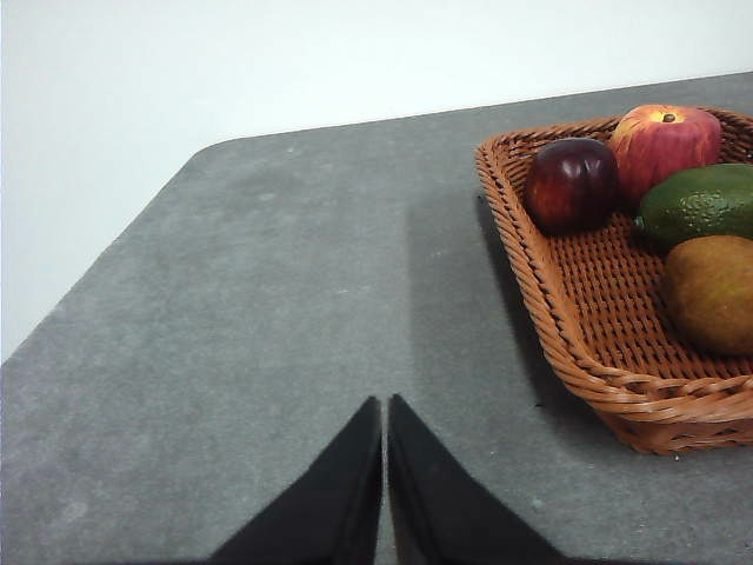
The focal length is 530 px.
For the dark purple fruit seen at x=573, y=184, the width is 2.3 inches.
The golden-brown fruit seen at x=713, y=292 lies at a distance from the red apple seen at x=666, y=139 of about 5.6 inches.
